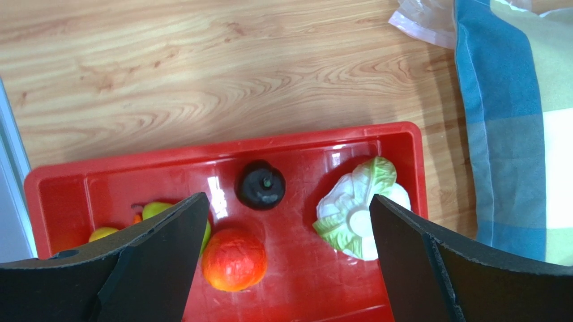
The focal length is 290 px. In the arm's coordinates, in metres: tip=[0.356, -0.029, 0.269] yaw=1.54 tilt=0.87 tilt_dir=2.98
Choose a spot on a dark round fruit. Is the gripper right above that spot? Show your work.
Dark round fruit: pixel (261, 184)
Where the gripper would land: (265, 177)
Error right in the image: about -0.004 m
Error up in the image: about -0.009 m
Image right, in the arm's axes = (cos(yaw), sin(yaw)) = (cos(1.54), sin(1.54)) = (0.031, 1.000)
Image up, in the arm's axes = (-sin(yaw), cos(yaw)) = (-1.000, 0.031)
Move = error right * image right + error up * image up = -0.004 * (0.031, 1.000) + (-0.009) * (-1.000, 0.031) = (0.009, -0.004) m
New position = tip + move = (0.356, -0.029) + (0.009, -0.004) = (0.365, -0.033) m
Length of the move = sqrt(0.009^2 + (-0.004)^2) = 0.010 m
Lined up (within 0.02 m)? 0.010 < 0.02, so yes
